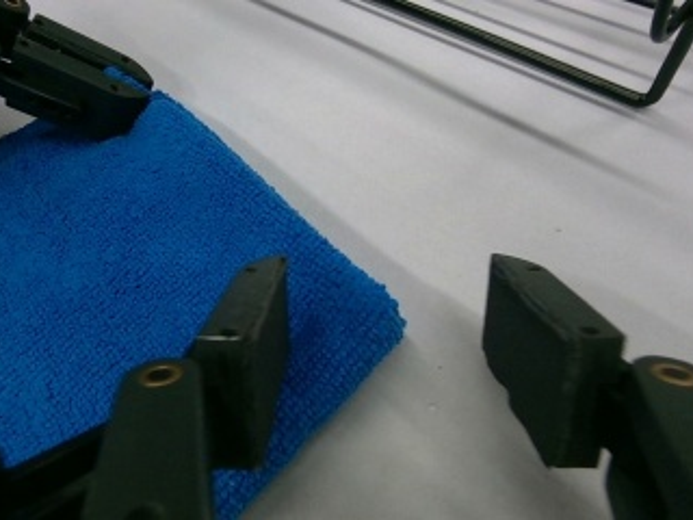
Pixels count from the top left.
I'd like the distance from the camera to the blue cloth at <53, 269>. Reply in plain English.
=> It's 13.2 cm away.
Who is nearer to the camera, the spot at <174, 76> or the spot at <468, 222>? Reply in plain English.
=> The spot at <468, 222> sits closer.
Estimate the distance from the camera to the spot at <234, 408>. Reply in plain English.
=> It's 6.8 cm away.
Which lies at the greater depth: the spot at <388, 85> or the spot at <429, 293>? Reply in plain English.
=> It would be the spot at <388, 85>.
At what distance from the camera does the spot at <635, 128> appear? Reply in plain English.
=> Roughly 14.3 cm.
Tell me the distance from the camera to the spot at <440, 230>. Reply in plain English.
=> That's 13.8 cm.
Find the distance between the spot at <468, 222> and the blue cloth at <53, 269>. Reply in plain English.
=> I get 12.0 cm.
